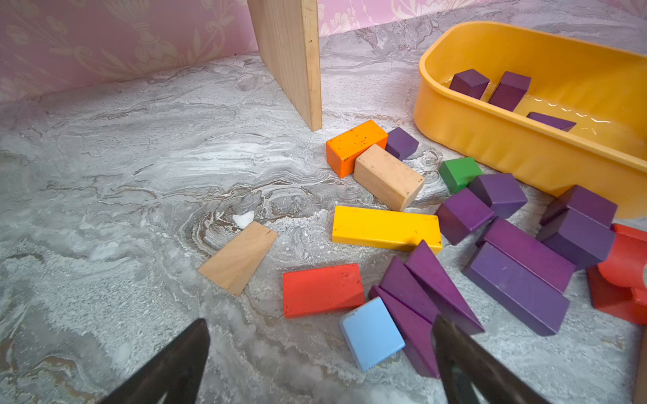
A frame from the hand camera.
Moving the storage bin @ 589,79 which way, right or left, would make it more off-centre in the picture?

right

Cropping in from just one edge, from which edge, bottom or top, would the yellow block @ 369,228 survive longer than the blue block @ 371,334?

bottom

